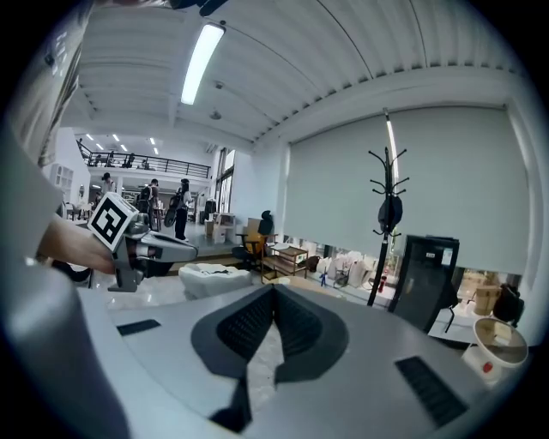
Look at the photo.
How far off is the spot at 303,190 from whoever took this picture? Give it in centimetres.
approx. 214.3 centimetres
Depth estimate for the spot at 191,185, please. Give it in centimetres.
approx. 571.4 centimetres
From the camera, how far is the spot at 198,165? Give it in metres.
approx. 5.725 metres
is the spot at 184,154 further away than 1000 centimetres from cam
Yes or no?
no
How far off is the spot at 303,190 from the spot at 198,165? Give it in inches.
approx. 244.3 inches
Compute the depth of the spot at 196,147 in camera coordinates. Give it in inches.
approx. 214.9 inches
